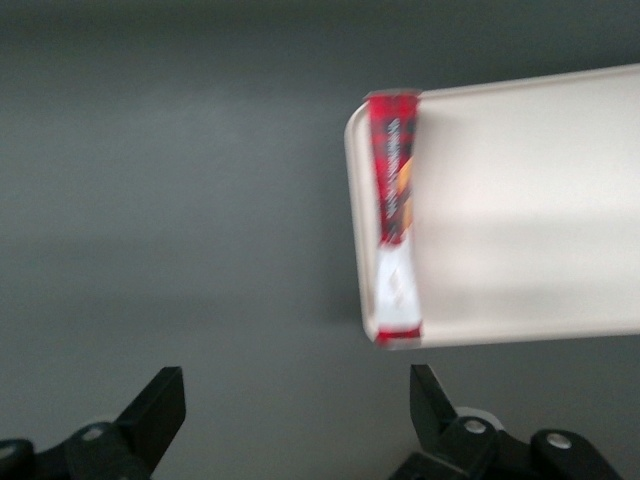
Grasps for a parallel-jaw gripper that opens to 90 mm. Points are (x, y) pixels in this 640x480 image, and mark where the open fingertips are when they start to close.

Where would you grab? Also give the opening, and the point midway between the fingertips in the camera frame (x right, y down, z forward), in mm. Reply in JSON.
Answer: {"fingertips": [[363, 222], [420, 220]], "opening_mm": 49, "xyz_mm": [60, -21, 340]}

